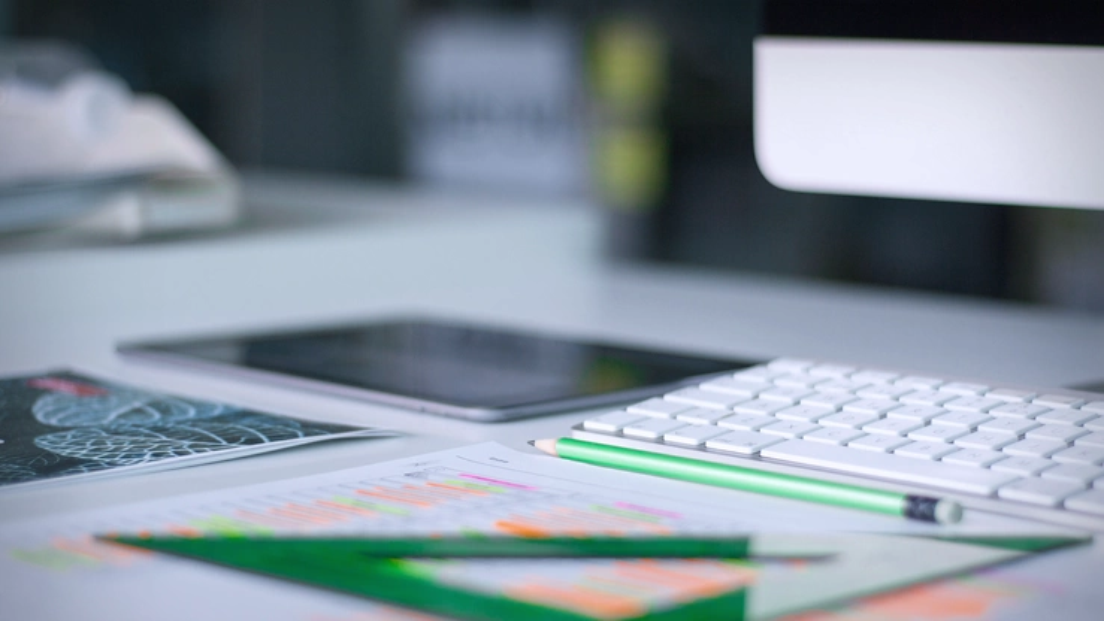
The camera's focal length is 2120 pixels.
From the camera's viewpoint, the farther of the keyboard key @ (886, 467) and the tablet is the tablet.
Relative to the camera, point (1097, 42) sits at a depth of 34.5 inches.
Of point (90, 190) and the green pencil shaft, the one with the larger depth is point (90, 190).
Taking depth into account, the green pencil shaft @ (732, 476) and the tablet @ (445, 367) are 10.1 inches apart.
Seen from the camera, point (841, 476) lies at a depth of 29.5 inches.
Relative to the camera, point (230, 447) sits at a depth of 31.8 inches.
